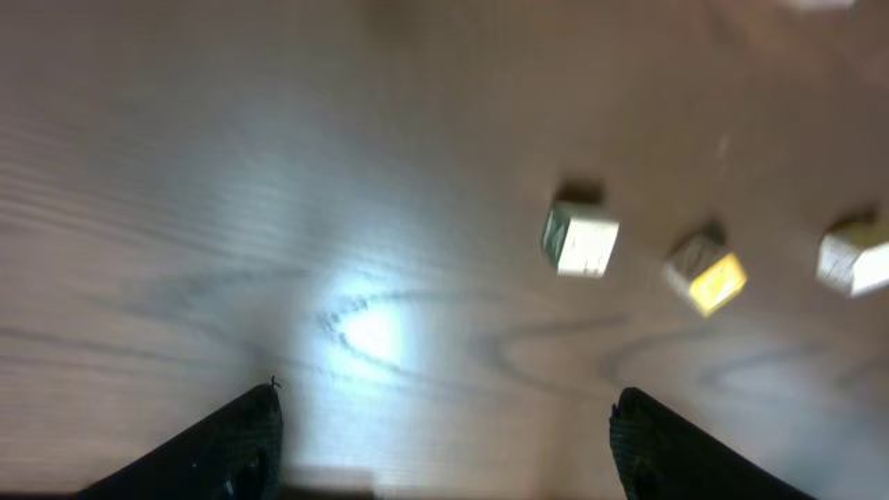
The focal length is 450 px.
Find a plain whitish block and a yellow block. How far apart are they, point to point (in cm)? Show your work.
Plain whitish block: pixel (581, 229), depth ~ 24.7 cm
Yellow block: pixel (717, 285), depth ~ 28.1 cm
Difference in the image plane ~ 10.1 cm
Depth difference = 28.1 - 24.7 = 3.4 cm
Total distance = sqrt(difference in the image plane**2 + depth difference**2) = sqrt(10.1**2 + 3.4**2) = 10.7 cm
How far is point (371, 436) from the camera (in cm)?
33.0
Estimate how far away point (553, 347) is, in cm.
32.2
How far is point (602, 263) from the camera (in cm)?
25.9
